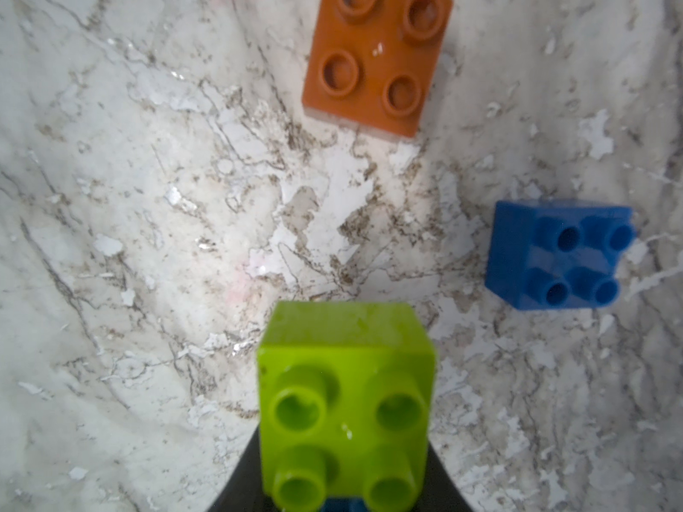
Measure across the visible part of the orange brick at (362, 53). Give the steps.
True size ≈ 3.1 cm
Endpoints: (312, 42), (434, 70)
Size in the image = √((434 − 312)² + (70 − 42)²) = 125 px
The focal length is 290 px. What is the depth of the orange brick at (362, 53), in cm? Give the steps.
Depth = focal length × true size ÷ size in the image = 290 × 3.1 ÷ 125 = 7.2 cm
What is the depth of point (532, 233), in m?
0.087
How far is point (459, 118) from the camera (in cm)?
9.5
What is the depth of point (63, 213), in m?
0.096
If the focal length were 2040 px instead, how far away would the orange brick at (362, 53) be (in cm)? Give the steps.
Depth = focal length × true size ÷ size in the image = 2040 × 3.1 ÷ 125 = 50.6 cm
